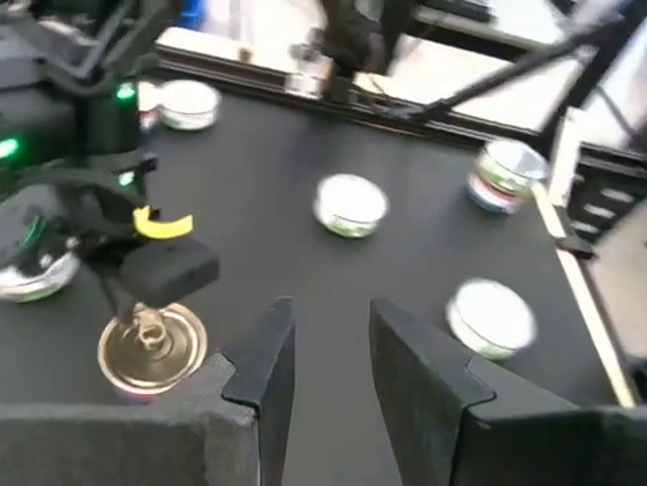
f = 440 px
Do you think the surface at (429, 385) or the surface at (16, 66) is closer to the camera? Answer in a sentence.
Of the two, the surface at (429, 385) and the surface at (16, 66), the one nearest the camera is the surface at (429, 385).
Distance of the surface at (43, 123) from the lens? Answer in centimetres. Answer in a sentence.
The distance between the lens and the surface at (43, 123) is 22.5 cm.
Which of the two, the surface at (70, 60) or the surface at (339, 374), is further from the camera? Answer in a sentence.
Of the surface at (70, 60) and the surface at (339, 374), the more remote from the camera is the surface at (339, 374).
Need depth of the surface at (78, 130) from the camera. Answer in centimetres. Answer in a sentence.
Along the camera's viewing axis, the surface at (78, 130) is 25.5 cm out.
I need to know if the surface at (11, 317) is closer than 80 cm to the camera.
yep
